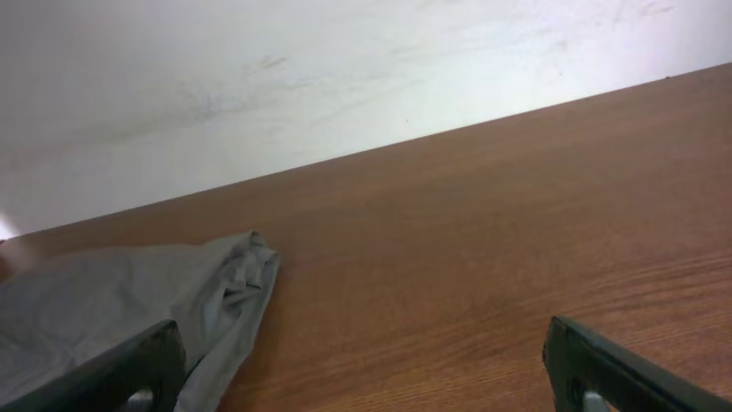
Q1. distance left right from fingers to the grey garment at pixel (212, 300)? Round it.
A1. left: 13 cm

Q2. Along the approach vector, what's the offset from the TCP to the grey garment at pixel (212, 300)? Round it.
A2. 17 cm

